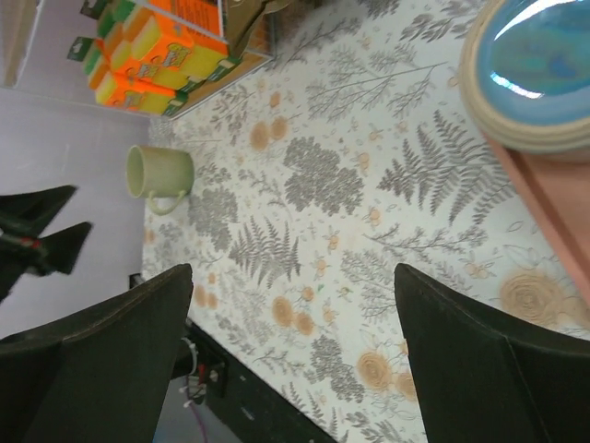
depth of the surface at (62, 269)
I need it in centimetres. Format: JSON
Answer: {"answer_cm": 49.8}
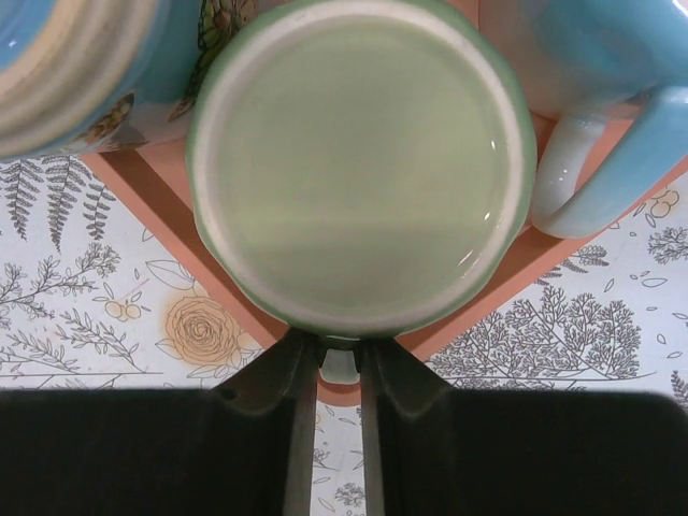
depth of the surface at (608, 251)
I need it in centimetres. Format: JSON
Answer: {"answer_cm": 19.9}
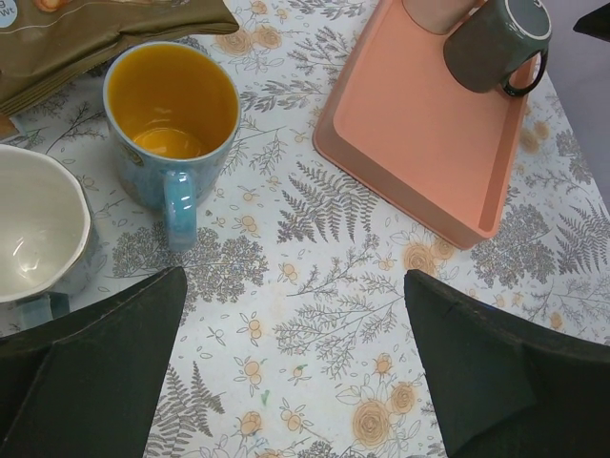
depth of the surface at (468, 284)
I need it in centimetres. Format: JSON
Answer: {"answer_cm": 43.0}
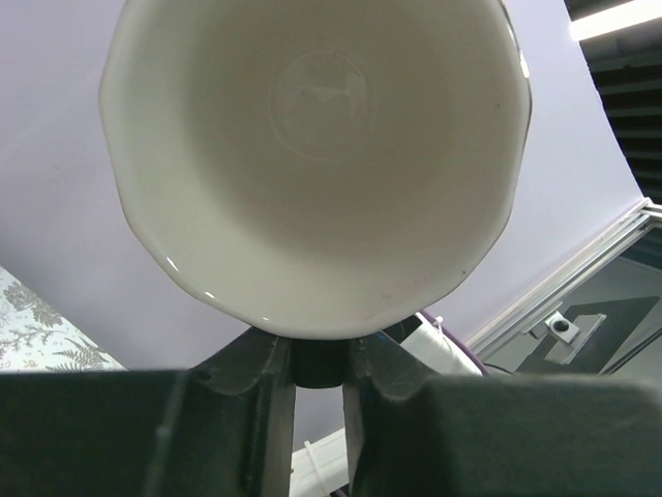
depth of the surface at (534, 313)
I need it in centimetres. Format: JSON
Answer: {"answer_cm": 79.8}
